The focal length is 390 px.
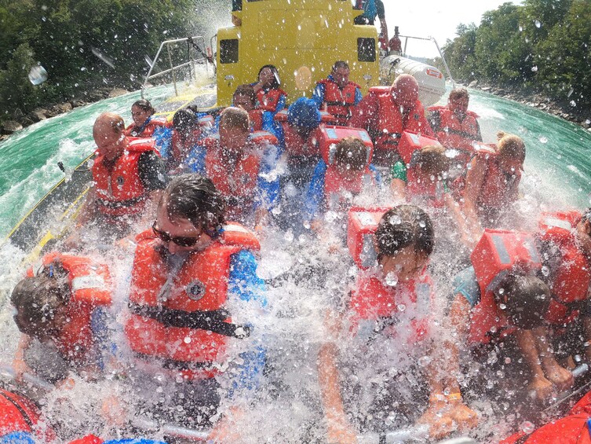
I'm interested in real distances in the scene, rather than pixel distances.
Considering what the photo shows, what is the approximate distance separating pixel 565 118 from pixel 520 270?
20525 mm

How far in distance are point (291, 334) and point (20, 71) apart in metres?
22.1

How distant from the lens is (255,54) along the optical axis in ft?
20.0

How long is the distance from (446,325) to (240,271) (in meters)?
1.25

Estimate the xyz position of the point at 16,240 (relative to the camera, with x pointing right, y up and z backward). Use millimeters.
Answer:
(-2542, -172, -3578)

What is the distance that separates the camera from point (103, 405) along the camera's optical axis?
195cm

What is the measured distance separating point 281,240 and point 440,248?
1.45m

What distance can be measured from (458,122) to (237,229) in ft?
14.2

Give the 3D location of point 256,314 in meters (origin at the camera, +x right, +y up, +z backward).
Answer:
(-0.21, -0.49, -2.07)

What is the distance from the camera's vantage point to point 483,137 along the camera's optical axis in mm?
8750

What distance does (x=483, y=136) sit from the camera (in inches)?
344

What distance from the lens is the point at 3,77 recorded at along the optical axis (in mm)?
17438

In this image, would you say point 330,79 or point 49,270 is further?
point 330,79

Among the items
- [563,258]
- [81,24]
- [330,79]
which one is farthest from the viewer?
[81,24]

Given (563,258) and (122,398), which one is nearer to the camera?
(122,398)

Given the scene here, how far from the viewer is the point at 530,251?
234 centimetres

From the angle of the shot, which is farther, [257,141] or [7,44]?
[7,44]

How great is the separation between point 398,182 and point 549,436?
2.51 metres

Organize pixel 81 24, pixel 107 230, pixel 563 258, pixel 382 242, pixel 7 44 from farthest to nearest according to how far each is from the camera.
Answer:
pixel 81 24 > pixel 7 44 > pixel 107 230 > pixel 563 258 > pixel 382 242

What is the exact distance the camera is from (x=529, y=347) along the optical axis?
7.54 feet

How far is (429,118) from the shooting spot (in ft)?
18.3

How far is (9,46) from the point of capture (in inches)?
774

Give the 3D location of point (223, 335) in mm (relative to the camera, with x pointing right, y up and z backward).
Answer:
(-350, -547, -1899)
